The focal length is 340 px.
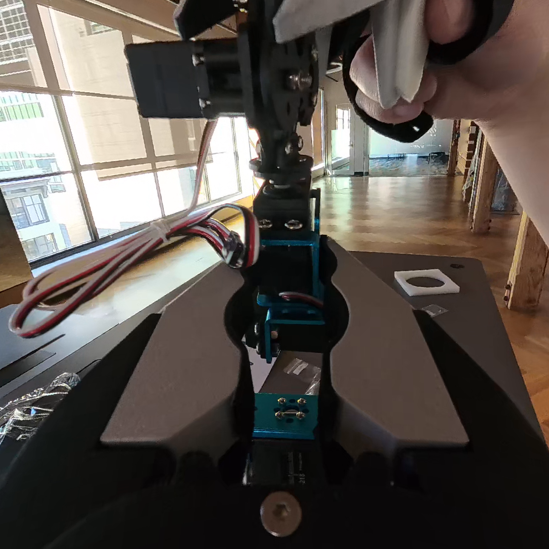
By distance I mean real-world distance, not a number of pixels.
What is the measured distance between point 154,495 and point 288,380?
1.651 feet

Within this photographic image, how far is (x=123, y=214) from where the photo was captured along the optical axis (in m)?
4.575

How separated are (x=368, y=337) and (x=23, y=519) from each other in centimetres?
7.3

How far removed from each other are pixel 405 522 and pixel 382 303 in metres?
0.056

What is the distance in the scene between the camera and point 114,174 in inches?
172.53

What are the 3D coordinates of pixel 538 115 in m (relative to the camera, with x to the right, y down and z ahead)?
(0.143, -0.086, 0.177)

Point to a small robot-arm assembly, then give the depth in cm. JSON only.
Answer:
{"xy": [272, 78], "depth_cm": 8.8}

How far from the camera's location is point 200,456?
0.202 ft

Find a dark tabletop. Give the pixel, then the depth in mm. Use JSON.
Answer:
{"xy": [471, 308], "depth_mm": 695}

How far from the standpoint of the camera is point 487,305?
27.56 inches

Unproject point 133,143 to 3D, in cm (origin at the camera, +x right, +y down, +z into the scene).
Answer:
(-182.9, -172.4, 460.3)

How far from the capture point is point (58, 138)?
12.134 feet

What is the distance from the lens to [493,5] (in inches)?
4.47

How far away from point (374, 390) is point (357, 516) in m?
0.026

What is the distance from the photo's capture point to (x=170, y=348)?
0.085 meters

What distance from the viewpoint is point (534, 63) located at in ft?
0.524
